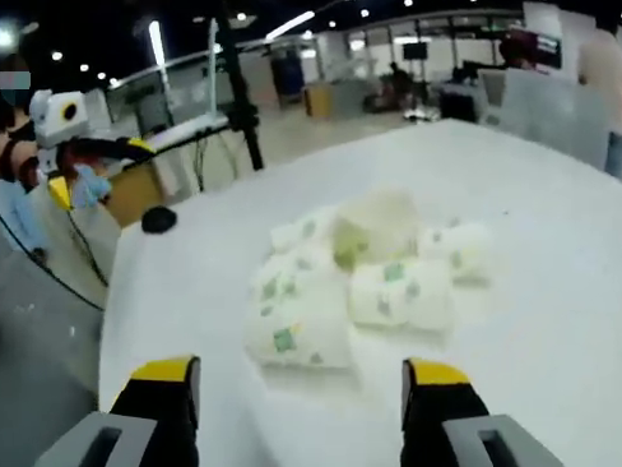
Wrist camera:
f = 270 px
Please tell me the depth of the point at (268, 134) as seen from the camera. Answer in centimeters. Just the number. 471.5
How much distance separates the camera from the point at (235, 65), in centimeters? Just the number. 60.2
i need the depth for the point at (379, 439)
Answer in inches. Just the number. 5.7
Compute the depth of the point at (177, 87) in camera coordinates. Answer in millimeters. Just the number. 4735
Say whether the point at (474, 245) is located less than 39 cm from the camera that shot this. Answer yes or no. yes
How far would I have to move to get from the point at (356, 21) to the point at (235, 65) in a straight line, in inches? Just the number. 229.0
